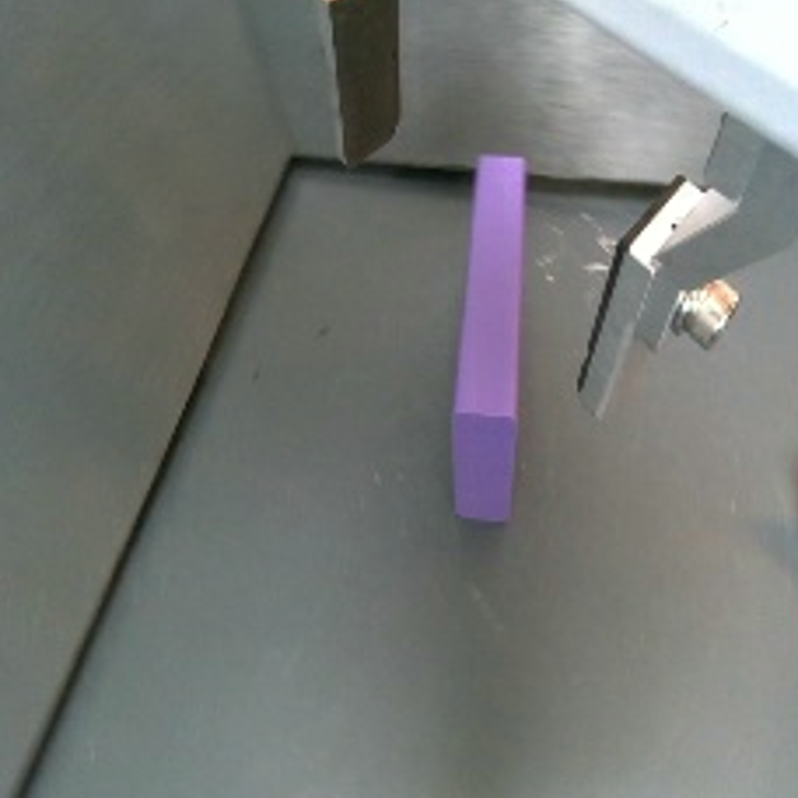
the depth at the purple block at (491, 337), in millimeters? Around 184 mm
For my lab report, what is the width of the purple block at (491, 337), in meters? Around 0.017 m
